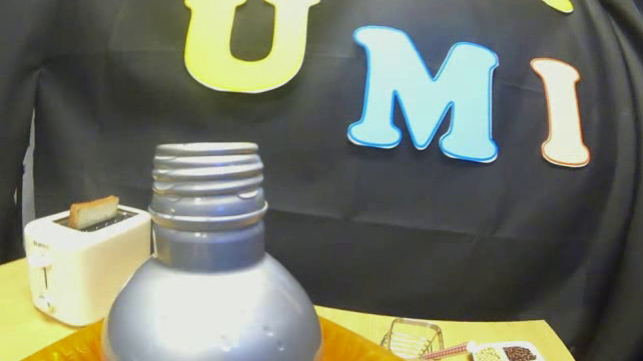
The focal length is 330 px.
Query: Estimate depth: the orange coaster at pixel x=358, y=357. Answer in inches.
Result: 4.0in
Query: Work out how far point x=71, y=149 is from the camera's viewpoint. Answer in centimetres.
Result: 68.9cm
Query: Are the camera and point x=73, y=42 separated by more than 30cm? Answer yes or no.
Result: Yes
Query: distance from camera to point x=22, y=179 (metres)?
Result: 0.698m
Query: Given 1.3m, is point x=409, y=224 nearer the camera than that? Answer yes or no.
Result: Yes
